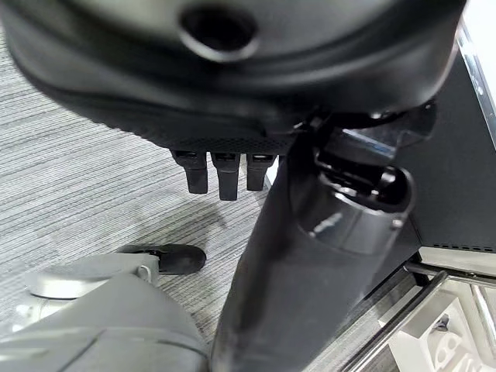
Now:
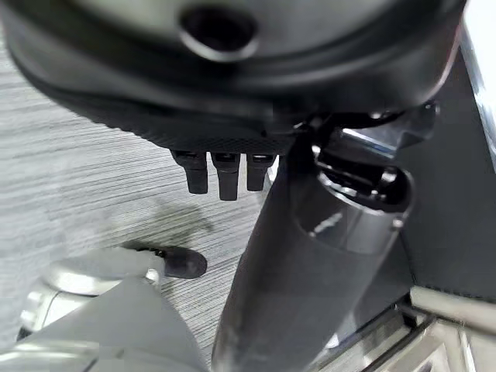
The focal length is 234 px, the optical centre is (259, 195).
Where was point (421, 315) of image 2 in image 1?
[432, 273]
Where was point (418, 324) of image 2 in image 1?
[429, 281]
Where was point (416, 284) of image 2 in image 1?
[423, 245]
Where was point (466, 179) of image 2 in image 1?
[460, 125]
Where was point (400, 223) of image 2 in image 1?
on the gripper
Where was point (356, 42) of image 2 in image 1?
on the gripper
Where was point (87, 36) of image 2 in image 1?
on the gripper
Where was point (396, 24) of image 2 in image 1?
on the gripper
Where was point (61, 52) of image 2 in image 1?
on the gripper
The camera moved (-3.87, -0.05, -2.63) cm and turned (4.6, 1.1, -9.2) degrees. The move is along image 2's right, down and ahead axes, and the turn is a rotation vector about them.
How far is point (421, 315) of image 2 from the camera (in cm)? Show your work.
Match in image 1: (432, 273)
Lens distortion: small
Corrected for the turn = (432, 273) rotated by (-4.6, -1.1, 9.2) degrees = (415, 320)
Disparity in x = 415 - 421 = -6 px, too small to triangulate
Depth ≈ 67.3 cm
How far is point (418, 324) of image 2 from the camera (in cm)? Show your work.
Match in image 1: (429, 281)
Lens distortion: small
Corrected for the turn = (429, 281) rotated by (-4.6, -1.1, 9.2) degrees = (411, 328)
Disparity in x = 411 - 418 = -7 px, too small to triangulate
Depth ≈ 65.8 cm
